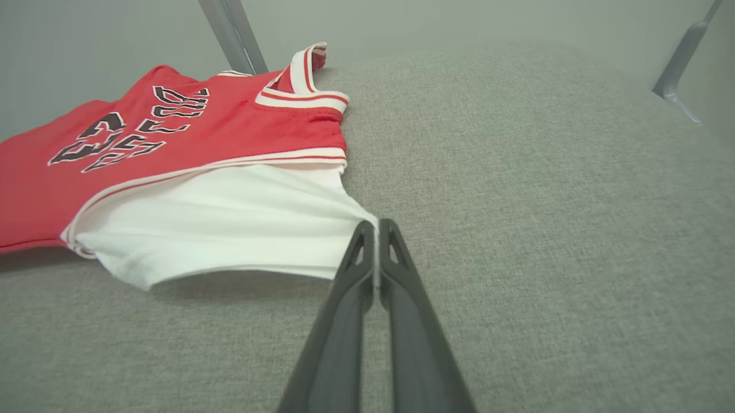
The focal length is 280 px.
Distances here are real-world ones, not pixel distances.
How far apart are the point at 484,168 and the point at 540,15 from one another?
55.9 centimetres

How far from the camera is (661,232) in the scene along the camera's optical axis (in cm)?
14.5

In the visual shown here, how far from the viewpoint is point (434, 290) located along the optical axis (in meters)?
0.138

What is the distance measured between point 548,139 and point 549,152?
1.5 centimetres

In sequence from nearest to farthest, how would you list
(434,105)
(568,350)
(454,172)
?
(568,350) → (454,172) → (434,105)

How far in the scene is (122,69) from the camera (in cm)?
54.8

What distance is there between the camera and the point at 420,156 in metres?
0.198

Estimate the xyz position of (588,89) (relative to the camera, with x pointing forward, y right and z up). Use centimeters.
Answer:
(23.5, 19.0, 9.9)

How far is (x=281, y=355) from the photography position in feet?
0.421

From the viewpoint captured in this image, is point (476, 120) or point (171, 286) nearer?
point (171, 286)

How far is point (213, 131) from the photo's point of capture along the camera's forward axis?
216mm

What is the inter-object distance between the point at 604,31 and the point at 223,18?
0.765 metres

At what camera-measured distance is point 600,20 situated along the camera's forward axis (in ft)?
1.804

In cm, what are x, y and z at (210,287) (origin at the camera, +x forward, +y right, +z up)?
(15.2, -8.5, -4.5)

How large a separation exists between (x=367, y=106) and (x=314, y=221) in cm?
13.6

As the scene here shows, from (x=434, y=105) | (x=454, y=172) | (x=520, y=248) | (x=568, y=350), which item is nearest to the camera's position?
(x=568, y=350)

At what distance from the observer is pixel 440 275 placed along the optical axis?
142mm

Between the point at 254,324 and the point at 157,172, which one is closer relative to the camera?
the point at 254,324

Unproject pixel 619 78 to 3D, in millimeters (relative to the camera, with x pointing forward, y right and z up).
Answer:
(243, 226, 113)

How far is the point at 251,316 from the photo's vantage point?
14.0cm

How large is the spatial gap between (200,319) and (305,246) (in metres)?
0.065

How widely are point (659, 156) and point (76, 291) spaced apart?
0.380 m
